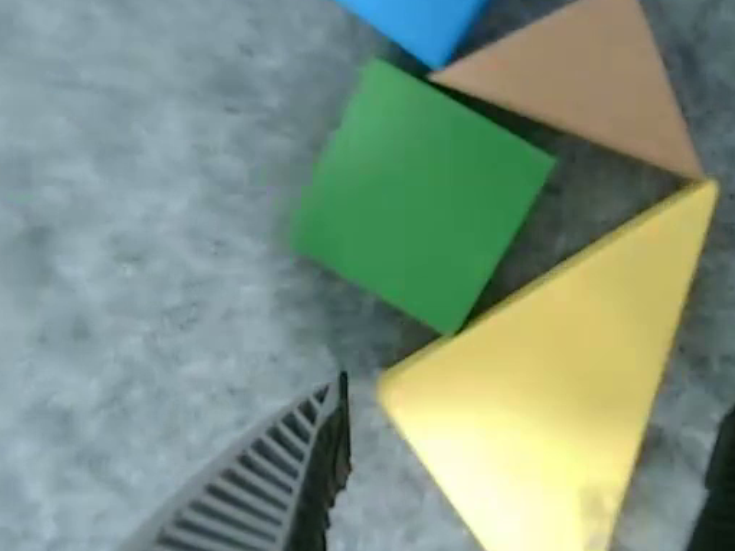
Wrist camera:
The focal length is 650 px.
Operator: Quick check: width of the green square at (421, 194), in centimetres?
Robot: Approximately 3.5 centimetres.
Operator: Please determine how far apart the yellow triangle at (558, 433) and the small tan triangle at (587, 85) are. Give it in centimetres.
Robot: Approximately 5.9 centimetres.
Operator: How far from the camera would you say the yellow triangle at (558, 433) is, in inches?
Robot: Approximately 4.6 inches.
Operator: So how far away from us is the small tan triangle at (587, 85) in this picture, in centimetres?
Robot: Approximately 10.4 centimetres.
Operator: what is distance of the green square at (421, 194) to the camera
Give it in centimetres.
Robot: Approximately 11.0 centimetres.
